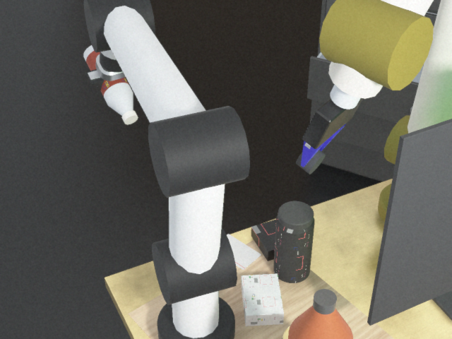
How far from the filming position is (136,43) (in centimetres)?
126.9

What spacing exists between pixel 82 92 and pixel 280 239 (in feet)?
6.427

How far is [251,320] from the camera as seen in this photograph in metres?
1.357

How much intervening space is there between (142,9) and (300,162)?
46.1 centimetres

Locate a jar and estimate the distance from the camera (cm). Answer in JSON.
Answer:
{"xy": [294, 241], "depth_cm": 136.7}

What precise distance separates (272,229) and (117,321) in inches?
35.72

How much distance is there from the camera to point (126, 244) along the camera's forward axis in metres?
2.500

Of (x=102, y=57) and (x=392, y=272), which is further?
(x=102, y=57)

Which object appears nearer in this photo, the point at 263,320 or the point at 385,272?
the point at 385,272

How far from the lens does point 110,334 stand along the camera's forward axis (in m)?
2.224

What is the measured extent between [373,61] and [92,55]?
0.830 meters

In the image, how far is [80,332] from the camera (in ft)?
7.318

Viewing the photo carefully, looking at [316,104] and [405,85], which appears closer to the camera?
[405,85]

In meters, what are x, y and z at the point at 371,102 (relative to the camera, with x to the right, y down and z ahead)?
(0.451, -0.208, 2.407)

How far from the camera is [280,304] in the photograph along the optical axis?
136.7cm

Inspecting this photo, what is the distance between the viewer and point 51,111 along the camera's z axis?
306.7cm

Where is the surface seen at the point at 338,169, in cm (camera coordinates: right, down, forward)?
(40.3, 0.1, 278.6)

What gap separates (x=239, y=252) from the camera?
1.504 metres
